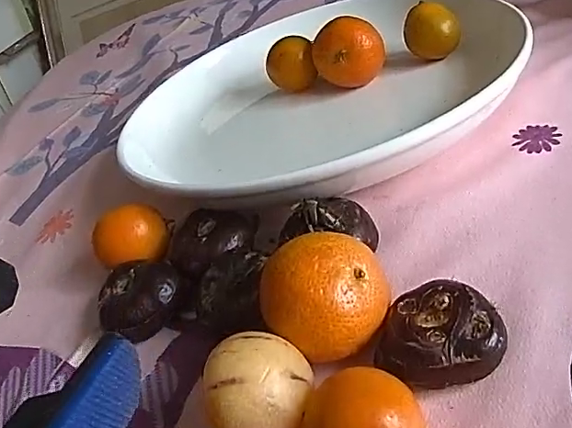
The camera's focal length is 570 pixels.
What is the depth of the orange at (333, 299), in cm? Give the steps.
Actual span ~ 4.4 cm
Edge pixels: (273, 253), (376, 332)
Span in the image = sqrt((376 - 273)**2 + (332 - 253)**2) = 130 px
Depth = focal length * actual span / span in the image = 570 * 4.4 / 130 = 19.3 cm
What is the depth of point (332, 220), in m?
0.228
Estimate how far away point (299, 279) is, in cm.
18.5
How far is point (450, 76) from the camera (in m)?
0.338
